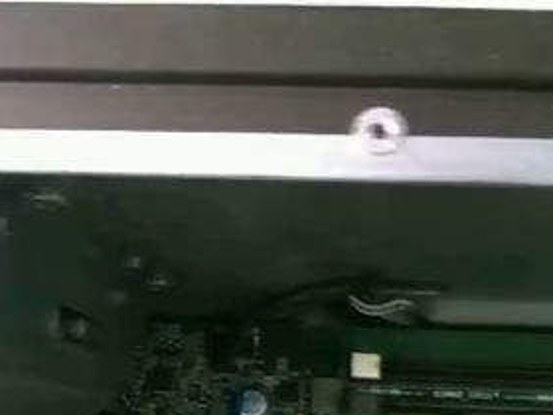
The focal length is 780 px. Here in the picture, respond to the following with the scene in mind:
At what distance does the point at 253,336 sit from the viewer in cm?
22.4

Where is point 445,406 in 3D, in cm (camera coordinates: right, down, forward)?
(4.7, 5.5, 21.0)

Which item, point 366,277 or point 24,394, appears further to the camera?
point 366,277

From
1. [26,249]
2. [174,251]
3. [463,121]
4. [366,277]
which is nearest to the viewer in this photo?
[463,121]

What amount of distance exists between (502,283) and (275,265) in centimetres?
5.4

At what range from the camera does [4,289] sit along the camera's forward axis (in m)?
0.119

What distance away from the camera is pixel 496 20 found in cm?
8.0

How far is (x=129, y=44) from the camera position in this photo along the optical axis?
0.278 ft

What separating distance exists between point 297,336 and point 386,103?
0.150 m

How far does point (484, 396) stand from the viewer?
8.28 inches

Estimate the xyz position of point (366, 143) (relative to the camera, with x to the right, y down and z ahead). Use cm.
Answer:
(0.9, -0.6, 8.0)

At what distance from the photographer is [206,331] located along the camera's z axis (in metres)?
0.226

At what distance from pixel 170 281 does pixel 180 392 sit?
0.052 metres

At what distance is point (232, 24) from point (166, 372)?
0.518 feet

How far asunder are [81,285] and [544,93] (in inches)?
3.82

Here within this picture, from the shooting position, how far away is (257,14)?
0.084 metres

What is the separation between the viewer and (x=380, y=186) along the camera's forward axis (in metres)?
0.081

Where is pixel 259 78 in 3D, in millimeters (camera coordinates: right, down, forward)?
(-2, -13, 82)

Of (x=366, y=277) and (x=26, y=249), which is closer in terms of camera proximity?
(x=26, y=249)

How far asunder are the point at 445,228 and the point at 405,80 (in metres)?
0.067

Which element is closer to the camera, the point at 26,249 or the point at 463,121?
the point at 463,121

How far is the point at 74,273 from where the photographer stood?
144 millimetres

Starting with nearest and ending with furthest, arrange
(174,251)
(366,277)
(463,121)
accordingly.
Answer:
(463,121) → (174,251) → (366,277)
